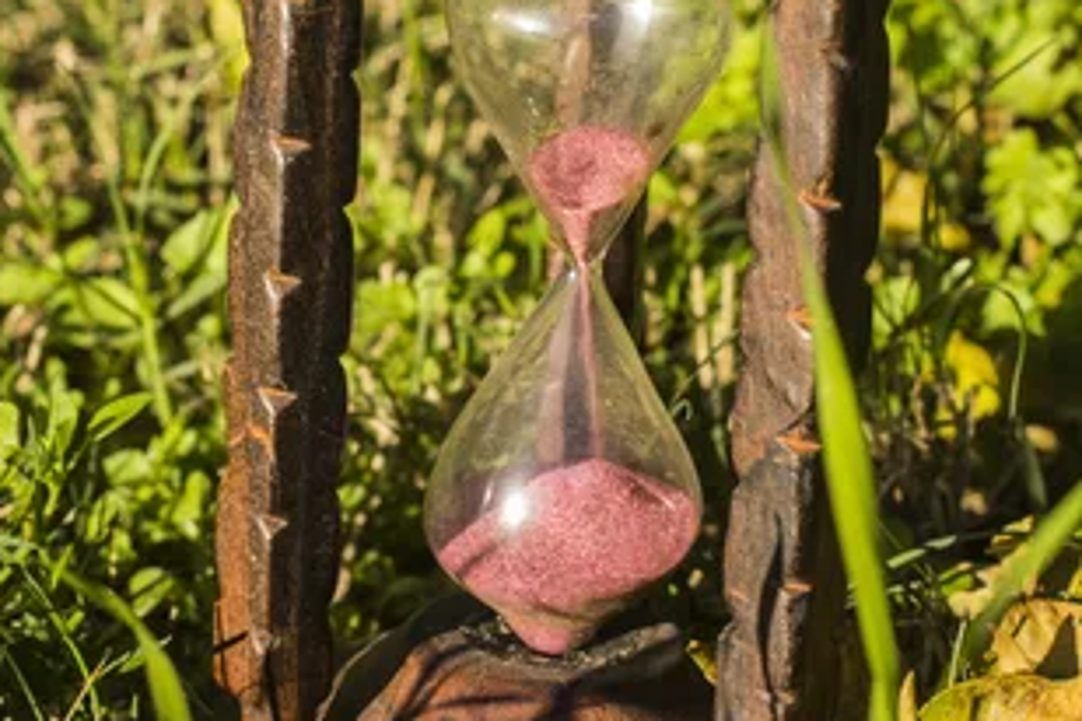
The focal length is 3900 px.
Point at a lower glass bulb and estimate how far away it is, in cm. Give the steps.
Location: (565, 477)
Edges: (544, 652), (590, 271)
Span in pixels = sqrt((590 - 544)^2 + (652 - 271)^2) = 384 px
True span: about 4.6 cm
Depth = focal length * true span / span in pixels = 3900 * 4.6 / 384 = 46.7 cm
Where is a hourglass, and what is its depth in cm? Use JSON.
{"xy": [586, 131], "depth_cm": 45.0}
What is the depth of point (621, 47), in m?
0.443
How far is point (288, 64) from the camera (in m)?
0.440
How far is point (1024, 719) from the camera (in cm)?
45.8
